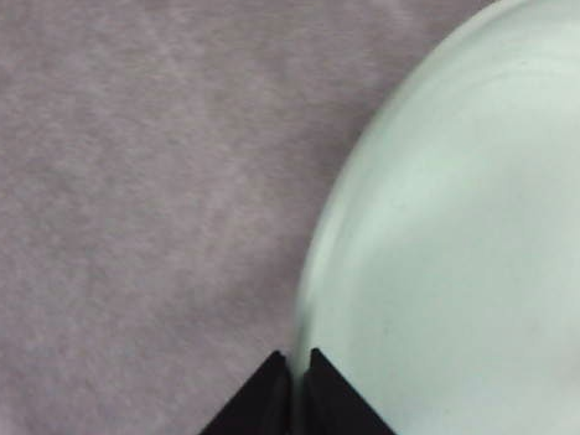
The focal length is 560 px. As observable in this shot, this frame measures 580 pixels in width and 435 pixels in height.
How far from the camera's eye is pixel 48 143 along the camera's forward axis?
216 millimetres

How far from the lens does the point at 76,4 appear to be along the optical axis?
214 mm

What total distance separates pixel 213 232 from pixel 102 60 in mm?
79

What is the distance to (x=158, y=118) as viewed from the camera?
0.222 metres

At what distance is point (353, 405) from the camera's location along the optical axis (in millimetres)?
93

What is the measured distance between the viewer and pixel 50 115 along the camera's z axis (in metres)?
0.215

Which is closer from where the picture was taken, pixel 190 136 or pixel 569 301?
pixel 569 301

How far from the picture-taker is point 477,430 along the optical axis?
0.151 metres

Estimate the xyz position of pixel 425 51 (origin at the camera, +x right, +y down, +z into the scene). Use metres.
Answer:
(0.059, -0.072, 0.246)

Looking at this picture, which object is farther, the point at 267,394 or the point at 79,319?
the point at 79,319

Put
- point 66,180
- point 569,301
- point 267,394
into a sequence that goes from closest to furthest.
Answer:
point 267,394
point 569,301
point 66,180

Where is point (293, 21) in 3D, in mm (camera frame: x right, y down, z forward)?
(1, -80, 231)

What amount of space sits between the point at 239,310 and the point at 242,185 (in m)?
0.053

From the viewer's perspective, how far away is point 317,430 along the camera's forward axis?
9.8 centimetres

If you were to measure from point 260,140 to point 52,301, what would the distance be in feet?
0.343

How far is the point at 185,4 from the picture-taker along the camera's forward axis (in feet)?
0.728

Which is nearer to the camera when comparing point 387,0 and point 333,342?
point 333,342

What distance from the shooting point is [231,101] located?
22.7 cm

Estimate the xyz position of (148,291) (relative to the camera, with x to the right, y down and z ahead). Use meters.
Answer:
(-0.058, 0.030, 0.228)

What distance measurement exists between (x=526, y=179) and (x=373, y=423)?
0.085 m

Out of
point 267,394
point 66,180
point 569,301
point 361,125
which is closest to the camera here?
point 267,394

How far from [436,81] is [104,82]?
0.142 metres

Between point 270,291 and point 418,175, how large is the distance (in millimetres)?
121
